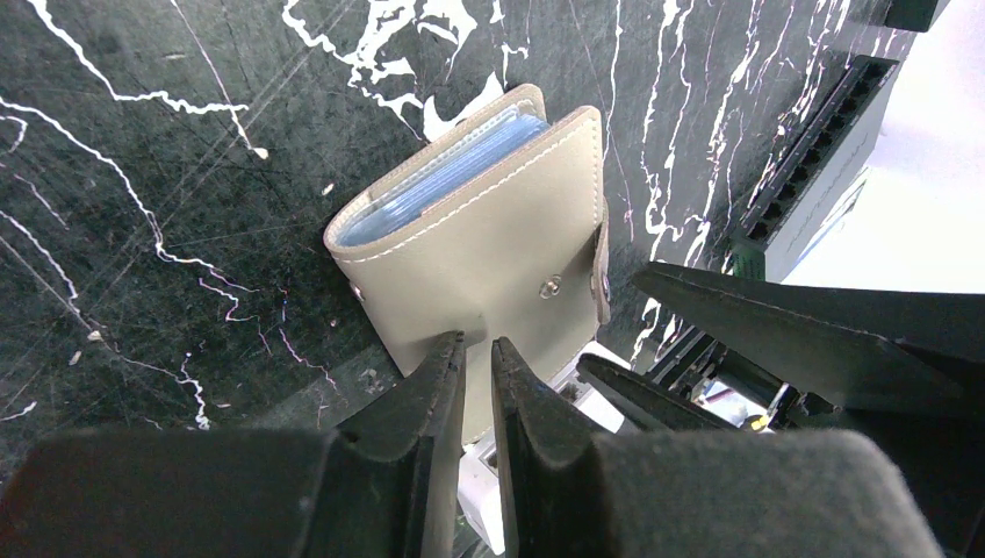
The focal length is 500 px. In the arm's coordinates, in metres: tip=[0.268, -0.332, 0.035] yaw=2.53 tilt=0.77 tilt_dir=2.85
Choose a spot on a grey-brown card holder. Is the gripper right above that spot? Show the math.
Grey-brown card holder: pixel (489, 234)
Spot straight below the gripper: (472, 341)
Gap right in the picture ≈ 0.004 m
Gap up in the picture ≈ 0.037 m
Picture right, in the arm's axes = (cos(yaw), sin(yaw)) = (cos(2.53), sin(2.53)) = (-0.819, 0.574)
Picture up, in the arm's axes = (-sin(yaw), cos(yaw)) = (-0.574, -0.819)
Move = gap right × picture right + gap up × picture up = 0.004 × (-0.819, 0.574) + 0.037 × (-0.574, -0.819) = (-0.025, -0.028) m
Goal = tip + move = (0.268, -0.332) + (-0.025, -0.028) = (0.243, -0.360) m
Distance to move = √((-0.025)² + (-0.028)²) = 0.038 m
Lined up (within 0.02 m)? 0.038 ≥ 0.02, so no
